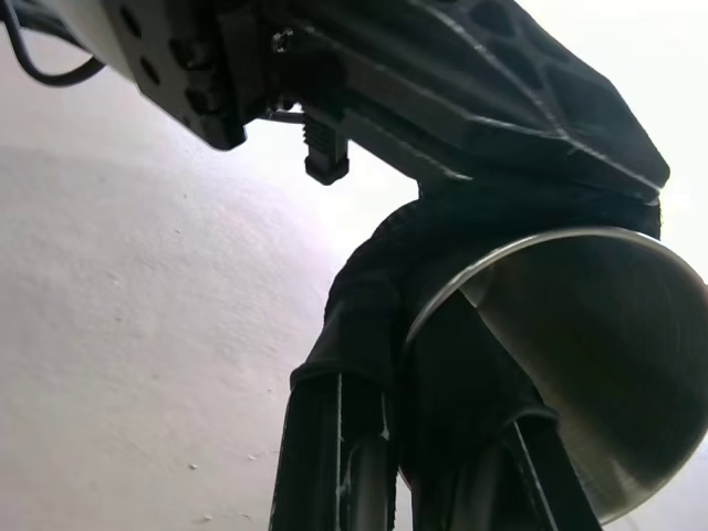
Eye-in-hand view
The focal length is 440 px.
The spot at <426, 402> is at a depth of 60 mm.
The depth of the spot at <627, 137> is 71 mm.
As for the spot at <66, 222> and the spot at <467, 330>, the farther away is the spot at <66, 222>.
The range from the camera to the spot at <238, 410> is 181 mm.
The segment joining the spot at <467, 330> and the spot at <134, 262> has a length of 214 mm.
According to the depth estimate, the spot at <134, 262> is 233 mm from the camera.
